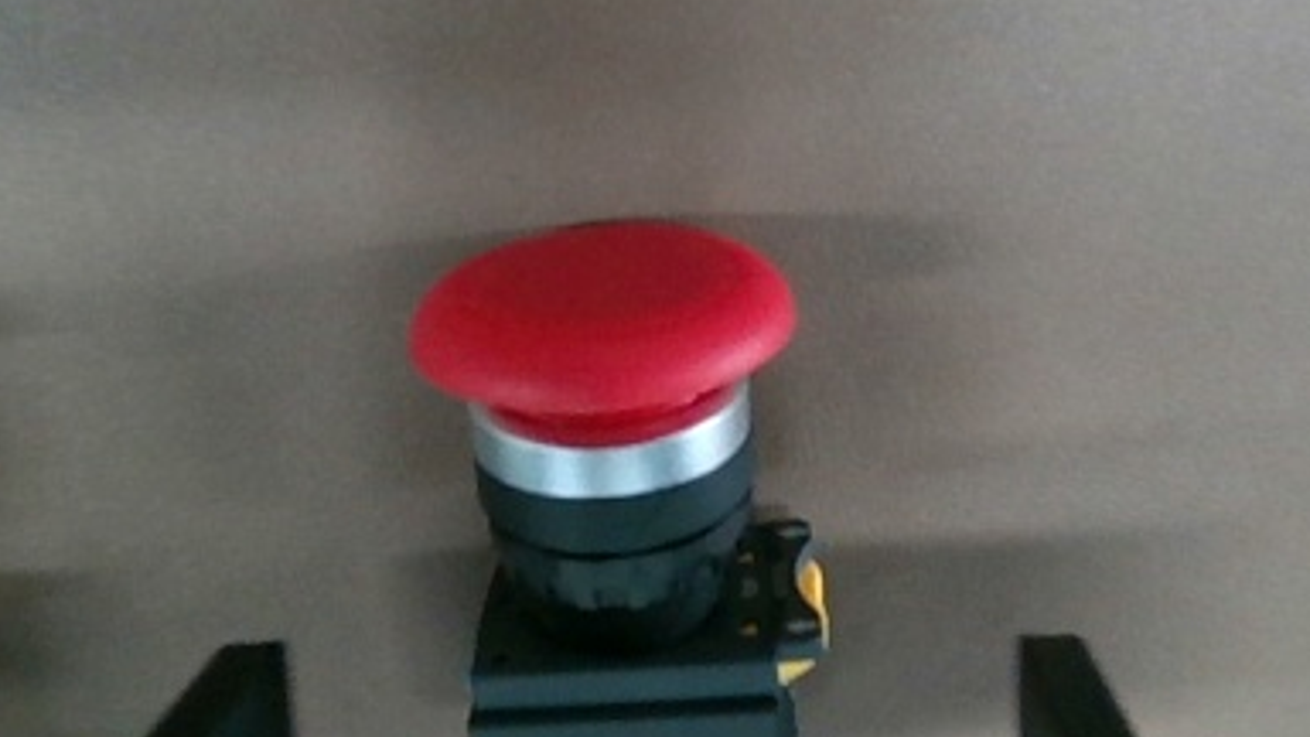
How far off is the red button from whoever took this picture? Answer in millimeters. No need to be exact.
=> 134 mm.
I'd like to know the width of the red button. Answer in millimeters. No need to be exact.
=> 39 mm.
